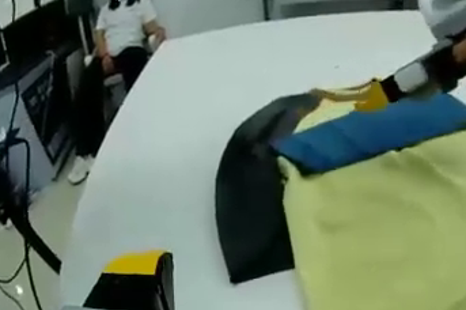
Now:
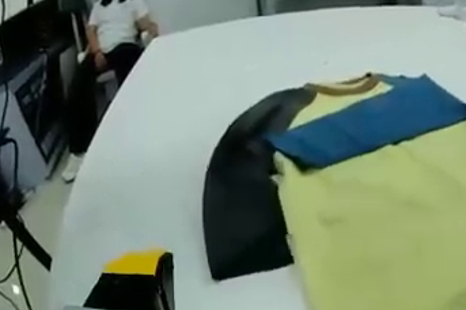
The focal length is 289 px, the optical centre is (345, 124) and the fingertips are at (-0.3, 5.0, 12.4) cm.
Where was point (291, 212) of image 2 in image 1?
[294, 216]
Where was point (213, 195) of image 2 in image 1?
[223, 198]
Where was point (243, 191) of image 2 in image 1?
[252, 195]
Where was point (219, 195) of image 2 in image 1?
[229, 198]
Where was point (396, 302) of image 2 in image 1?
[398, 307]
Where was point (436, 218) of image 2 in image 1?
[440, 224]
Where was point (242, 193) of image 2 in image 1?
[251, 198]
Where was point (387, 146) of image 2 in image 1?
[390, 152]
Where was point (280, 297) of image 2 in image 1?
[280, 301]
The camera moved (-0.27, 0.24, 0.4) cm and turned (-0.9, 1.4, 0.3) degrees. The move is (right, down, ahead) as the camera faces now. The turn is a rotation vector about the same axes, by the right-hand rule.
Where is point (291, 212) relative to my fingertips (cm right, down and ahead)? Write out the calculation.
Match in image 1: (294, 216)
Lens distortion: small
With the camera's turn undone = (294, 216) rotated by (0.9, -1.4, -0.3) degrees = (287, 212)
Parallax in x = 287 - 291 = -4 px, too small to triangulate
Depth by eye ~ 27.0 cm
Right of the camera ~ -5.2 cm
Down from the camera ~ 8.5 cm
From the fingertips = (right, down, depth) - fingertips = (-5.2, 8.5, 27.0) - (-0.3, 5.0, 12.4) = (-4.9, 3.5, 14.6) cm
Would closing now pinch that exact spot? no
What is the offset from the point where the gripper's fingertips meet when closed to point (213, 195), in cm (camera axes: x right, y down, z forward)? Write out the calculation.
Match in image 1: (223, 198)
Lens distortion: too large to triangulate
Depth by eye ~ 26.5 cm
Right of the camera ~ -13.3 cm
Down from the camera ~ 7.1 cm
From the fingertips = (right, down, depth) - fingertips = (-13.3, 7.1, 26.5) - (-0.3, 5.0, 12.4) = (-13.0, 2.1, 14.1) cm
Would closing now pinch that exact spot? no
